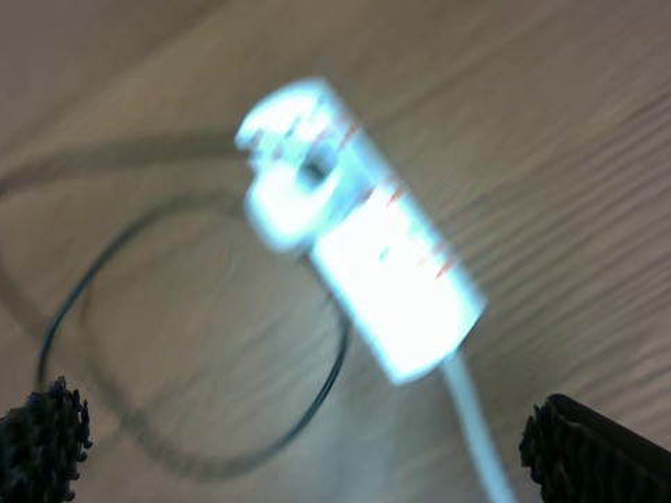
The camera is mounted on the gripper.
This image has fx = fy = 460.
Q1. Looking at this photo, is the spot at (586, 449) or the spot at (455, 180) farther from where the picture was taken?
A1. spot at (455, 180)

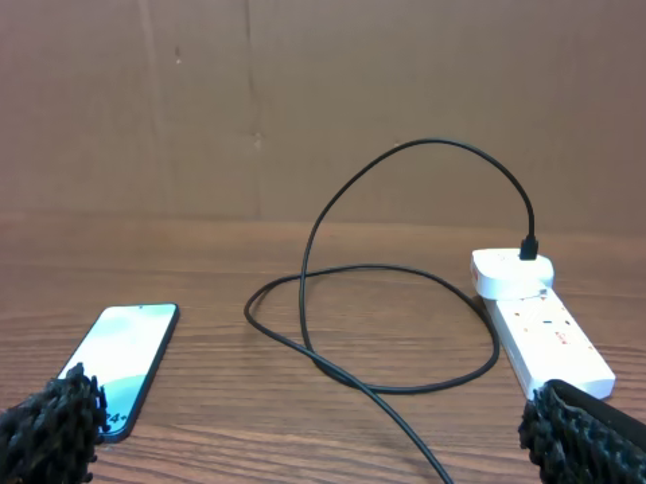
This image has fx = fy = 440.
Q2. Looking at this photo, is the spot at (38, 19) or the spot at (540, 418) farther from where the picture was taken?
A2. spot at (38, 19)

